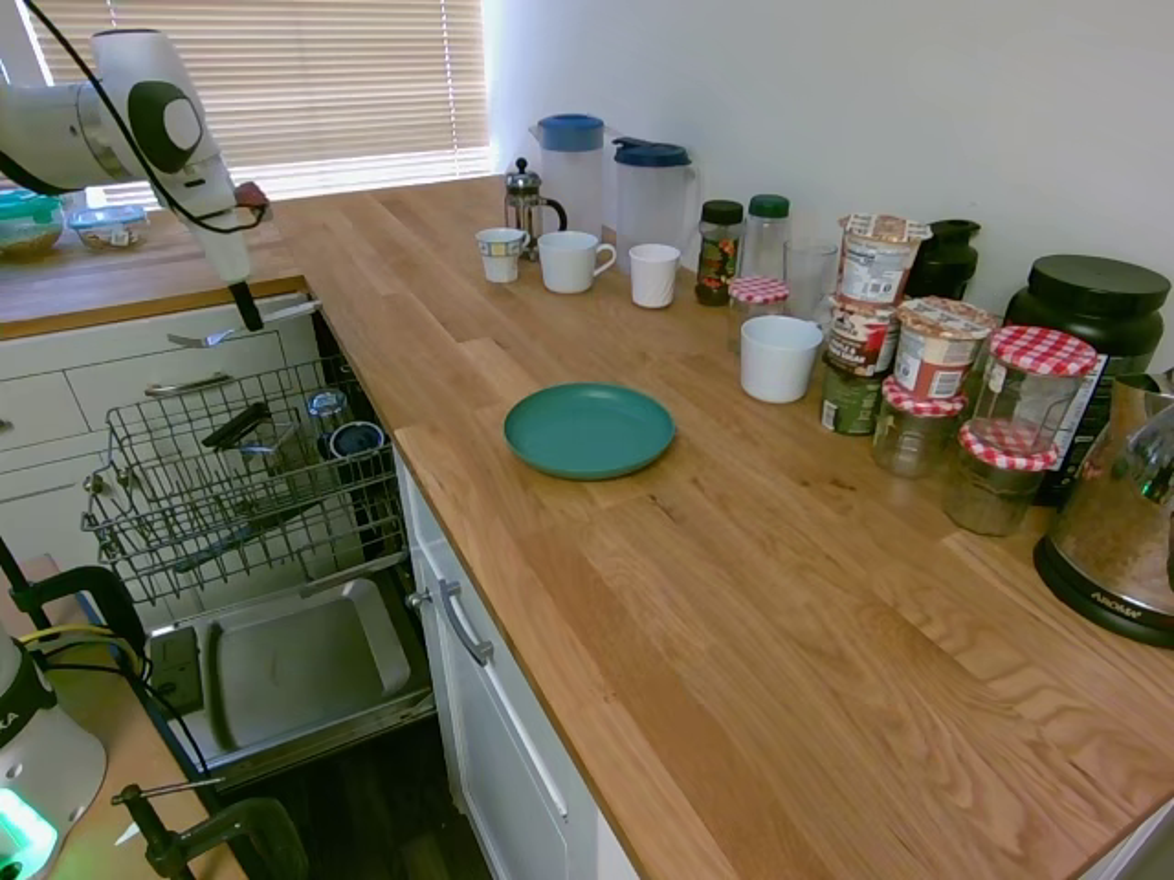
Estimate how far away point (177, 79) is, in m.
0.767
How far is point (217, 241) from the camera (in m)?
0.808
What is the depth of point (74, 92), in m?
0.688
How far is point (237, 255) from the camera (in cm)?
82.4
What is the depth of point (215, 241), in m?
0.807
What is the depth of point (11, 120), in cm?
67.5
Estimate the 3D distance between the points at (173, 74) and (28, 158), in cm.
17.0
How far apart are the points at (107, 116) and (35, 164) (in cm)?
9.1
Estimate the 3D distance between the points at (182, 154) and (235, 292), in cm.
21.3
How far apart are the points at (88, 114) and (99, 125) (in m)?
0.013
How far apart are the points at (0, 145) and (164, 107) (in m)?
0.150
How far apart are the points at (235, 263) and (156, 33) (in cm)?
23.9
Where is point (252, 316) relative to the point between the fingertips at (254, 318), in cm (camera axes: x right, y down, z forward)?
0.3, 0.0, -1.3
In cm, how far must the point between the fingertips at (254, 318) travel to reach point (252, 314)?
1.5
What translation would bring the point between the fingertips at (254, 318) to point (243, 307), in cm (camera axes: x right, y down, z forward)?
-0.2, -1.0, -2.8
